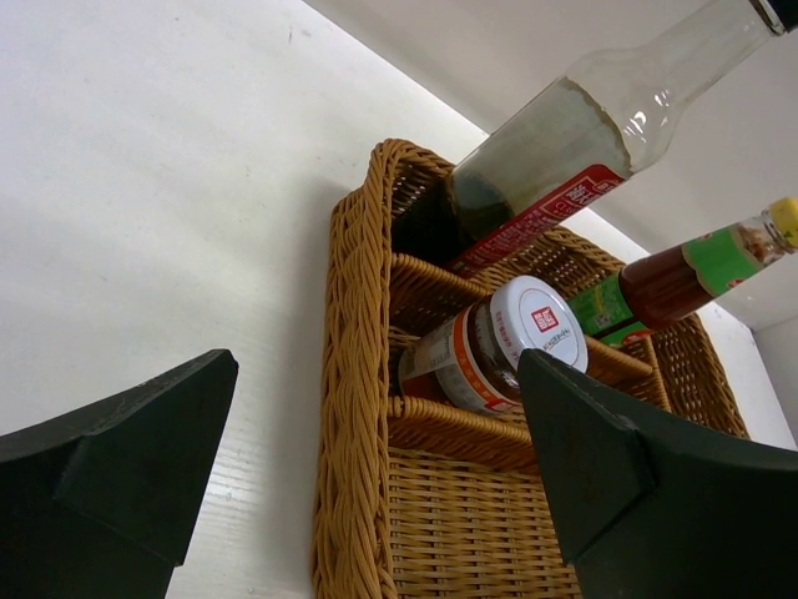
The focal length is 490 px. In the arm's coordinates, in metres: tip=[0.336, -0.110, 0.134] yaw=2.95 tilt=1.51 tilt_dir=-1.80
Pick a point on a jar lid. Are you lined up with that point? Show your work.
Jar lid: at (539, 322)
Spot straight below the gripper: (234, 460)
Offset right in the image ≈ 0.107 m
Offset up in the image ≈ 0.062 m
Image right, in the arm's axes = (cos(yaw), sin(yaw)) = (cos(2.95), sin(2.95)) = (-0.982, 0.190)
Image up, in the arm's axes = (-sin(yaw), cos(yaw)) = (-0.190, -0.982)
Move = offset right × image right + offset up × image up = 0.107 × (-0.982, 0.190) + 0.062 × (-0.190, -0.982) = (-0.117, -0.041) m
Goal = tip + move = (0.336, -0.110) + (-0.117, -0.041) = (0.219, -0.151) m
Distance to move = √((-0.117)² + (-0.041)²) = 0.124 m
Lined up (within 0.02 m)? 0.124 ≥ 0.02, so no
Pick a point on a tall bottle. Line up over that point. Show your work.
Tall bottle: at (599, 125)
Spot straight below the gripper: (234, 460)
Offset right in the image ≈ 0.087 m
Offset up in the image ≈ 0.128 m
Image right, in the arm's axes = (cos(yaw), sin(yaw)) = (cos(2.95), sin(2.95)) = (-0.982, 0.190)
Image up, in the arm's axes = (-sin(yaw), cos(yaw)) = (-0.190, -0.982)
Move = offset right × image right + offset up × image up = 0.087 × (-0.982, 0.190) + 0.128 × (-0.190, -0.982) = (-0.110, -0.109) m
Goal = tip + move = (0.336, -0.110) + (-0.110, -0.109) = (0.226, -0.219) m
Distance to move = √((-0.110)² + (-0.109)²) = 0.155 m
Lined up to begin with (within 0.02 m)? 0.155 ≥ 0.02, so no
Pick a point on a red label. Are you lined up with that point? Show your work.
Red label: at (539, 219)
Spot straight below the gripper: (234, 460)
Offset right in the image ≈ 0.102 m
Offset up in the image ≈ 0.118 m
Image right, in the arm's axes = (cos(yaw), sin(yaw)) = (cos(2.95), sin(2.95)) = (-0.982, 0.190)
Image up, in the arm's axes = (-sin(yaw), cos(yaw)) = (-0.190, -0.982)
Move = offset right × image right + offset up × image up = 0.102 × (-0.982, 0.190) + 0.118 × (-0.190, -0.982) = (-0.123, -0.096) m
Goal = tip + move = (0.336, -0.110) + (-0.123, -0.096) = (0.213, -0.206) m
Distance to move = √((-0.123)² + (-0.096)²) = 0.156 m
Lined up (within 0.02 m)? 0.156 ≥ 0.02, so no
